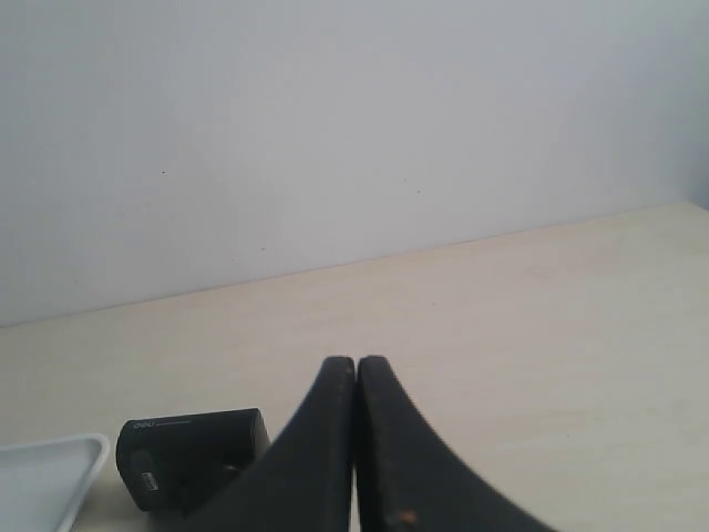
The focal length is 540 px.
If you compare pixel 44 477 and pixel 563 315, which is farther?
pixel 563 315

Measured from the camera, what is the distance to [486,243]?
2.242ft

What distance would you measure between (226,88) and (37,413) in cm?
37.5

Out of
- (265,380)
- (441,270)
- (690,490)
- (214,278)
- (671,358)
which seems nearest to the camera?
(690,490)

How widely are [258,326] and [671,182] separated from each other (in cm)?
52.6

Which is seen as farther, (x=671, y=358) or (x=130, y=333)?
(x=130, y=333)

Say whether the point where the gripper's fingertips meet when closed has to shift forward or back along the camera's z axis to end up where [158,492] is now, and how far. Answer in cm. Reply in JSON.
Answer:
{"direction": "forward", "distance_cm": 25.6}

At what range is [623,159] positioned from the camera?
2.150 ft

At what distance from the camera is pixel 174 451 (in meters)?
0.36

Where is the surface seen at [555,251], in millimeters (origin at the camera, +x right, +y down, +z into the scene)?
(234, 6, 634)

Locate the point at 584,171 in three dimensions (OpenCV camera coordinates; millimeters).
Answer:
(277, -89, 660)

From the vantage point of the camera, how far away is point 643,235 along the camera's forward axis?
0.63m

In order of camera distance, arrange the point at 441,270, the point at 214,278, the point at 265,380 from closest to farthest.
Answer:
the point at 265,380 → the point at 441,270 → the point at 214,278

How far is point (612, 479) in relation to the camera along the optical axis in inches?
13.74

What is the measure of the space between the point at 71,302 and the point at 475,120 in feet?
1.78

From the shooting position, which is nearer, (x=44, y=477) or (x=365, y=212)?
(x=44, y=477)

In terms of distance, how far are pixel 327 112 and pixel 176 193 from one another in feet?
0.65

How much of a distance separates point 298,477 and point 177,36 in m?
0.57

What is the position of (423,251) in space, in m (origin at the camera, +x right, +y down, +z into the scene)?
(0.090, 0.007, 0.696)

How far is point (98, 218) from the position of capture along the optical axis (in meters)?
0.65

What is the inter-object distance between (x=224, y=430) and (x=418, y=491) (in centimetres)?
32.2

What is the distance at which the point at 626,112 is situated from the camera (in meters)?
0.63

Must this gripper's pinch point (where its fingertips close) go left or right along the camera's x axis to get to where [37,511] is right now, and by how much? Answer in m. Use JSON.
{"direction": "left", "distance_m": 0.240}

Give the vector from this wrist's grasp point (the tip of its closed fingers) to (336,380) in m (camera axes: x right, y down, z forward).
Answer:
(-0.005, -0.008, -0.018)

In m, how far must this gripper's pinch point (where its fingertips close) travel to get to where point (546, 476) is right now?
0.29

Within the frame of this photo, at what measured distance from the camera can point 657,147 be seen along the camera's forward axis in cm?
65.2

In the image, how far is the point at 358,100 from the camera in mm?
601
